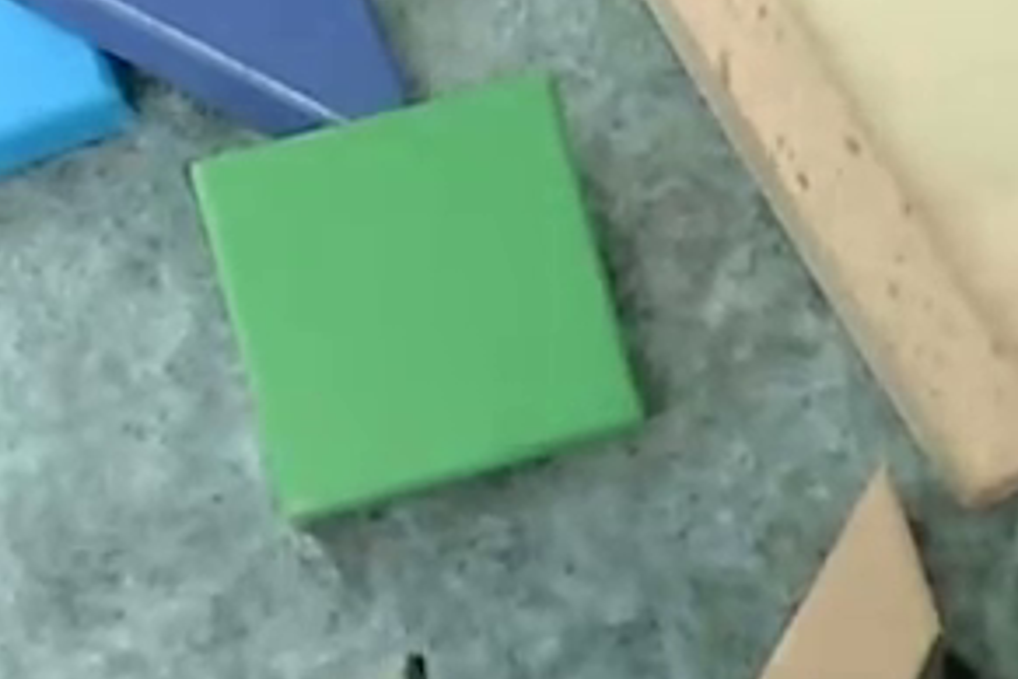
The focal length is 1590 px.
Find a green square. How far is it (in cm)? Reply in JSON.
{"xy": [411, 267], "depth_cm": 13.1}
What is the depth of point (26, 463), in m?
0.146
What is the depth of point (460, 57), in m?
0.155
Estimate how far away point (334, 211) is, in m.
0.132
